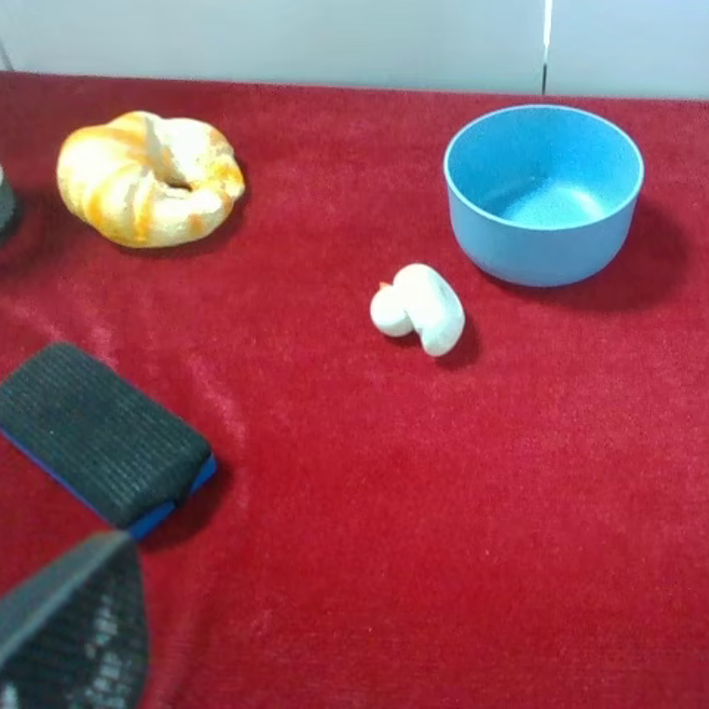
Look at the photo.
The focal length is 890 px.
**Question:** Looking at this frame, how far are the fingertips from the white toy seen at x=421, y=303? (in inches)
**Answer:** About 14.3 in.

